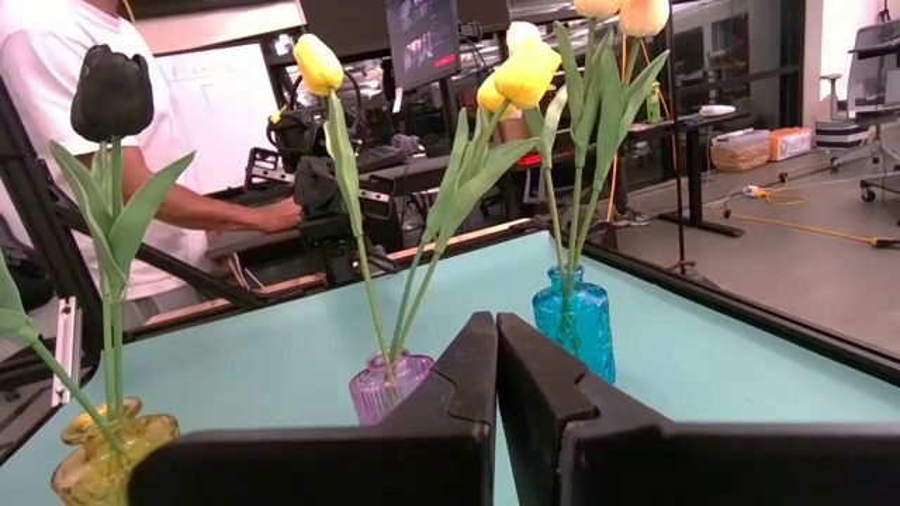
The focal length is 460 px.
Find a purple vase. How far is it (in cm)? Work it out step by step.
Pixel: (383, 385)
Edge pixels: (356, 409), (410, 356)
Apparent size = sqrt((410 - 356)^2 + (409 - 356)^2) = 76 px
Physical size: about 5.6 cm
Depth = focal length * physical size / apparent size = 460 * 5.6 / 76 = 33.9 cm
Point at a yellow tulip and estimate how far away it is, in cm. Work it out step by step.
Pixel: (317, 61)
Edge pixels: (301, 37), (331, 88)
Apparent size = sqrt((331 - 301)^2 + (88 - 37)^2) = 59 px
Physical size: about 4.6 cm
Depth = focal length * physical size / apparent size = 460 * 4.6 / 59 = 35.9 cm
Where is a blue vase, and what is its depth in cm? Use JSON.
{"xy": [573, 322], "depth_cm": 37.3}
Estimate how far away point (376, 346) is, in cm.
54.1
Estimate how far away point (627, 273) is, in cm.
60.5
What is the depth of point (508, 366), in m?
0.09
